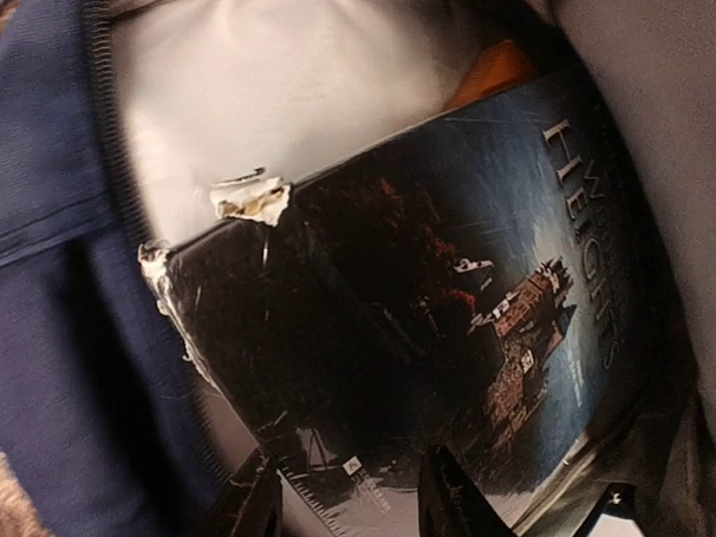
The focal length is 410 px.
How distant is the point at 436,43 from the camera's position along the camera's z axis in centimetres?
15.4

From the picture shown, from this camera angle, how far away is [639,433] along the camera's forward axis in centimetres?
20.1

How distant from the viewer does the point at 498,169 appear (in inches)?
4.61

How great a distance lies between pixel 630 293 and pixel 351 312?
16.2 centimetres

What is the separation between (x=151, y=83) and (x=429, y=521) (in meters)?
0.134

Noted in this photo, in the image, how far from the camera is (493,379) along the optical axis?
0.389ft

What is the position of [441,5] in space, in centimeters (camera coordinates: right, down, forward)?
(3.9, -12.0, 15.6)

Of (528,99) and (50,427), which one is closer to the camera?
(50,427)

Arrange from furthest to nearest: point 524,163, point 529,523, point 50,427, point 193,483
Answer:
point 529,523 > point 524,163 > point 193,483 > point 50,427

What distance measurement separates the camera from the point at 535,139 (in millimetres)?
128

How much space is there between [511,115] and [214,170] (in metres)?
0.095

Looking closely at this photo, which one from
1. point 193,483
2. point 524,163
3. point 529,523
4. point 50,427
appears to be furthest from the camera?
point 529,523

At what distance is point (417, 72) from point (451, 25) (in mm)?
41

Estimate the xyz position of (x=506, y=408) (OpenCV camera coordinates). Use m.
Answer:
(0.050, 0.047, 0.124)

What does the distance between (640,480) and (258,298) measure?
238mm

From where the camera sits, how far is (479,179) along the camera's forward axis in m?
0.113

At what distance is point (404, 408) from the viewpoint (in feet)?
0.332

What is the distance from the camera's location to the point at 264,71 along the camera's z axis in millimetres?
111

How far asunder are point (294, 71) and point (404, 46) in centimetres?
5.3

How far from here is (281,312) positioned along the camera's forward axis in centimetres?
8.4

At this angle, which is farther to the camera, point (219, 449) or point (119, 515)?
point (219, 449)

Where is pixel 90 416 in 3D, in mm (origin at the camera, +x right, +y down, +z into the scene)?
(-67, 37, 82)

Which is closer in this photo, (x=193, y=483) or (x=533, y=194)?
(x=193, y=483)
